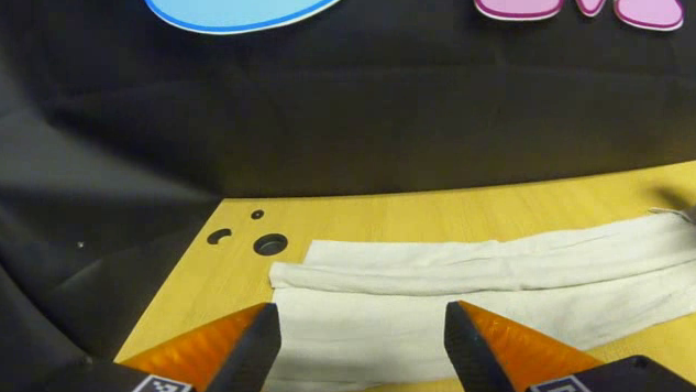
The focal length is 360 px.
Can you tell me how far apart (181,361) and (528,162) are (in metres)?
0.522

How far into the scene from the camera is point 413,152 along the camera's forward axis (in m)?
0.485

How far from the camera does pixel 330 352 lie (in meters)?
0.327

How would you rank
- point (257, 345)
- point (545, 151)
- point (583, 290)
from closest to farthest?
point (257, 345), point (583, 290), point (545, 151)

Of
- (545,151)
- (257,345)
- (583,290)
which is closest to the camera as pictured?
(257,345)

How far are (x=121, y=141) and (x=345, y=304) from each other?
1.428ft

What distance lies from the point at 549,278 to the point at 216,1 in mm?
514

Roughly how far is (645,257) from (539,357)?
374 millimetres

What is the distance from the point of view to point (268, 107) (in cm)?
43.1

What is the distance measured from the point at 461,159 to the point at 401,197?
0.398 feet

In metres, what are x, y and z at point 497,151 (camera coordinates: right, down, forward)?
(0.217, -0.069, 0.473)

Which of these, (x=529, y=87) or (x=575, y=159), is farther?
(x=575, y=159)

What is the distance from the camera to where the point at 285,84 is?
40.2cm

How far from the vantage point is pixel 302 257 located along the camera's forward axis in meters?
0.465

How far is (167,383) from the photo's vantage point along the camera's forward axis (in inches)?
3.23

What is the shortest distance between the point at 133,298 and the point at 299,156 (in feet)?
1.367

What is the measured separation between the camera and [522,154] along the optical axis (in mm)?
475

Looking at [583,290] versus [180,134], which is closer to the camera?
[583,290]

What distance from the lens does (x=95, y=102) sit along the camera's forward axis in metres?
0.413

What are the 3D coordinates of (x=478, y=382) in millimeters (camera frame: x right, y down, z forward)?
(45, 78, 103)

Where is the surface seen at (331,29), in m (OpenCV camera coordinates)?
(-0.020, -0.205, 0.344)

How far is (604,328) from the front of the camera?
27.4cm

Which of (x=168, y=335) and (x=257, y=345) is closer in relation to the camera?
(x=257, y=345)
